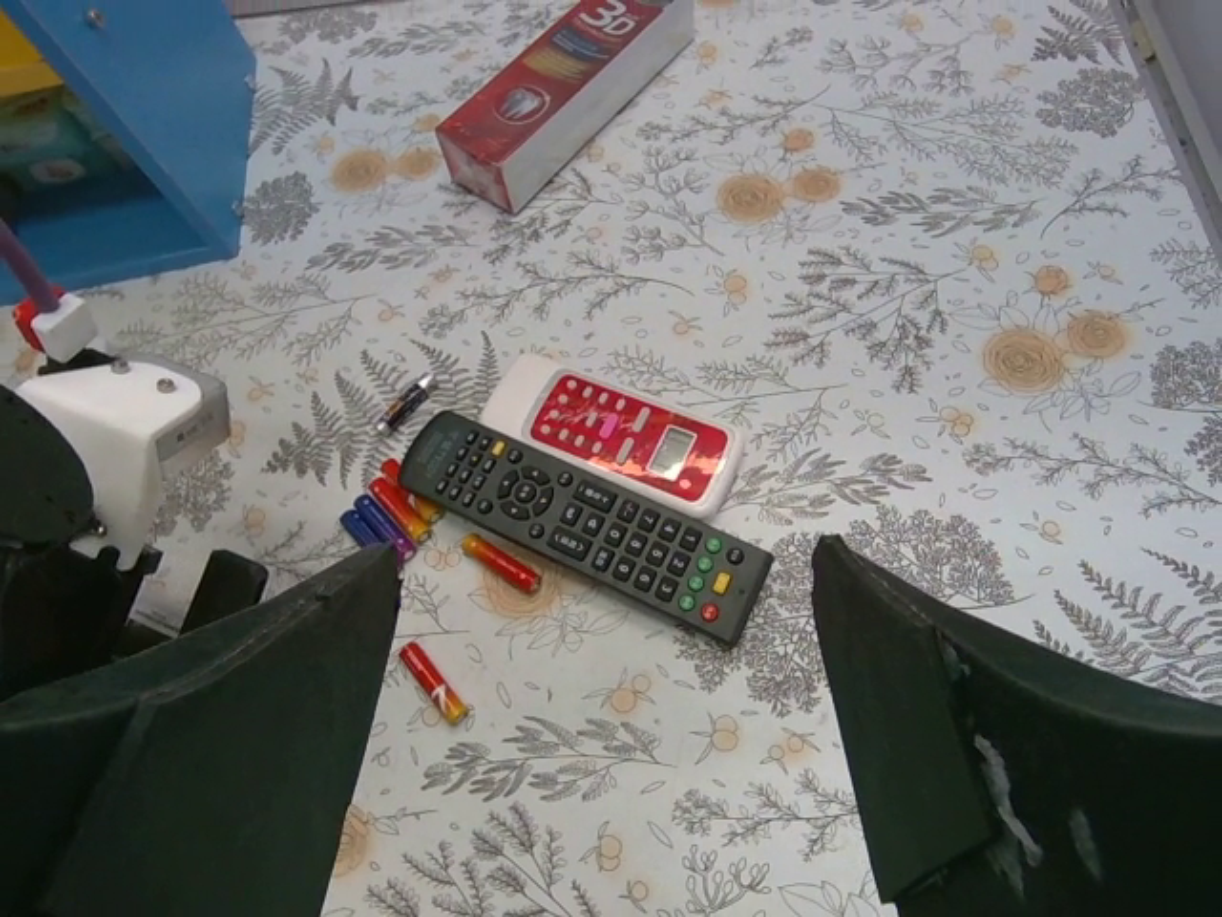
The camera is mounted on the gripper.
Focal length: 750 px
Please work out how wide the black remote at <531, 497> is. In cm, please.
4.5 cm

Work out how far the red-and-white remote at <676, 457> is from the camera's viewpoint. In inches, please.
14.5 in

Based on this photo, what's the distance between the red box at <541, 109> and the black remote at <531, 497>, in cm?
24.7 cm

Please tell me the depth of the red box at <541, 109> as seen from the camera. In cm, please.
45.0 cm

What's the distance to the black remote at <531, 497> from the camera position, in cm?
36.0 cm

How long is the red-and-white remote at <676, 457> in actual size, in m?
0.132 m

